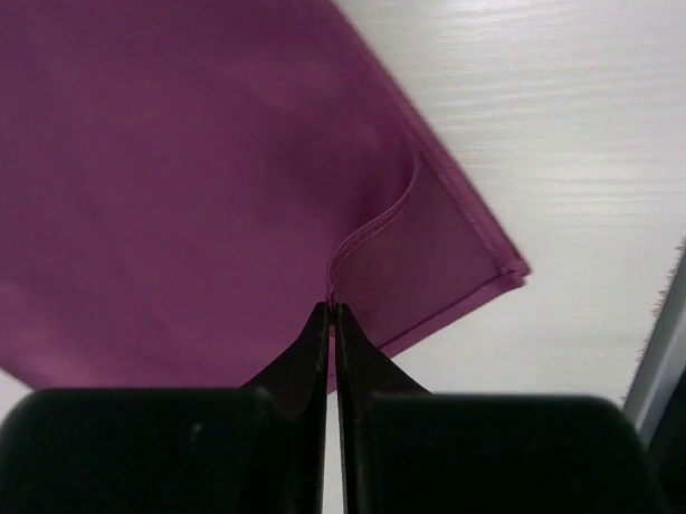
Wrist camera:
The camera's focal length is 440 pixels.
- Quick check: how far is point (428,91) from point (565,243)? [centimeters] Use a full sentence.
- Taking depth into account, point (428,91) and point (565,243) are 8.3 centimeters apart.
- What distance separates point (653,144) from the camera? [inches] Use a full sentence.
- In camera coordinates, point (653,144) has a depth of 6.1 inches.
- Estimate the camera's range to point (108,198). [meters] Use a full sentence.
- The z-distance from the camera to point (108,198) is 0.180 meters.
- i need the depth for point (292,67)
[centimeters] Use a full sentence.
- In camera coordinates, point (292,67) has a depth of 15.0 centimeters.
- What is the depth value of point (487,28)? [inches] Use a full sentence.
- Along the camera's viewing axis, point (487,28) is 5.5 inches out.
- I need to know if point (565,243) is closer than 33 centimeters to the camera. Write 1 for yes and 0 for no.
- 1
